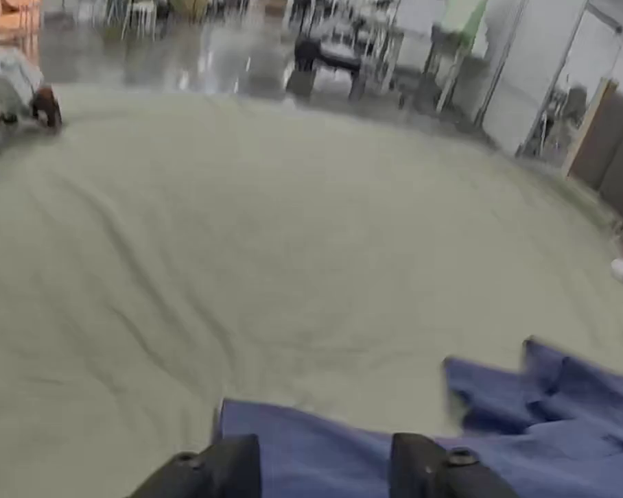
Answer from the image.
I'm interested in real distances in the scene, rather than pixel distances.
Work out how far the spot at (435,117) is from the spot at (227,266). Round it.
353 cm.
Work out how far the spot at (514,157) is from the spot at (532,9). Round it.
263 cm.
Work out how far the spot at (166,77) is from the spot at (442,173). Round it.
273 cm.
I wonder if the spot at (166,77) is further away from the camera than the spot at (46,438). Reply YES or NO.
YES.
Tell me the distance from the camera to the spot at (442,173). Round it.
77 cm.
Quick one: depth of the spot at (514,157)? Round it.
106 cm.
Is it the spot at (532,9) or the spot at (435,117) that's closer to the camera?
The spot at (532,9).
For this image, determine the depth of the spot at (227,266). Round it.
39 cm.
